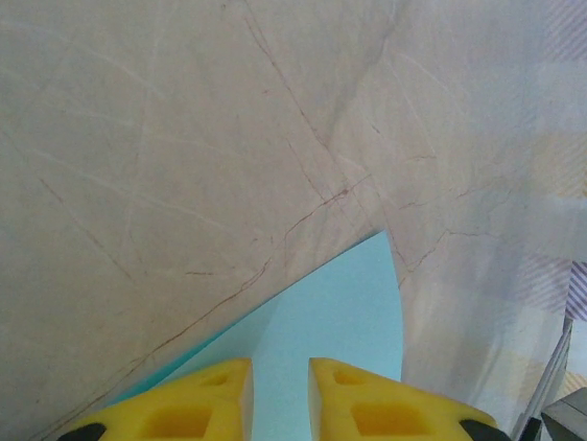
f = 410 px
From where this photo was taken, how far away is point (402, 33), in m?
0.131 m.

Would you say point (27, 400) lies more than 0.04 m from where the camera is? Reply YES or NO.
YES.

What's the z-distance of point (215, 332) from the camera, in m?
0.089 m.

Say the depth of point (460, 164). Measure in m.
0.184 m.

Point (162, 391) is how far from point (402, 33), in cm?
12.2 cm.

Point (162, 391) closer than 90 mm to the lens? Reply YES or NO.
YES.

